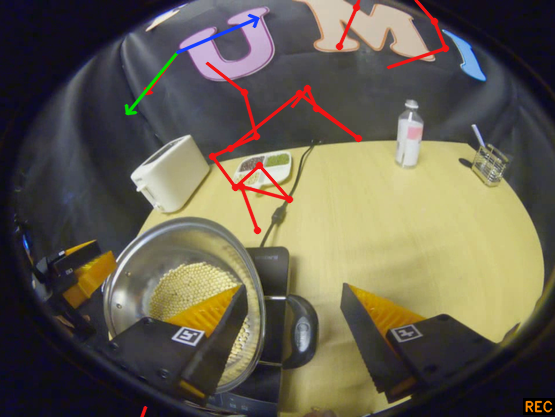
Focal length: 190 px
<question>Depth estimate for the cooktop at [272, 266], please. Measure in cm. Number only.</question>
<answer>21.1</answer>
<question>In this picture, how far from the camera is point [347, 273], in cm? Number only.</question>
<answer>23.7</answer>
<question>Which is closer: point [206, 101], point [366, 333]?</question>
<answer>point [366, 333]</answer>
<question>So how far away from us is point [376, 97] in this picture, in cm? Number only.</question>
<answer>37.1</answer>
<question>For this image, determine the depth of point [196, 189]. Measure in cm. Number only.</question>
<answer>49.6</answer>
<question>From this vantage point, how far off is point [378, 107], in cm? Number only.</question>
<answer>39.7</answer>
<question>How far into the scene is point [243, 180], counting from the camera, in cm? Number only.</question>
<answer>44.6</answer>
